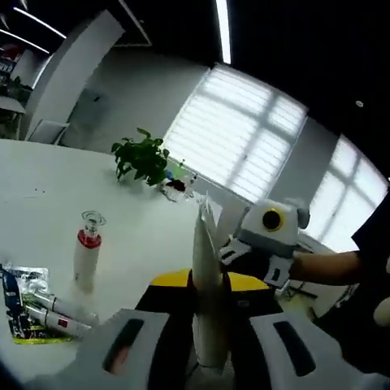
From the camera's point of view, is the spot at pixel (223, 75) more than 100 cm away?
Yep.
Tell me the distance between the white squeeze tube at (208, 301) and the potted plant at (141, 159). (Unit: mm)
Approximately 916 mm.
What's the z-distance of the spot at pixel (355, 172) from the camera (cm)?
Approximately 200.1 cm.
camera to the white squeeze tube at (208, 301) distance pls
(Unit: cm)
Approximately 9.1 cm.
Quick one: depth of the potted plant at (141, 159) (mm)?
Approximately 911 mm.
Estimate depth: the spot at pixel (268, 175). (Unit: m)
Approximately 2.348 m.
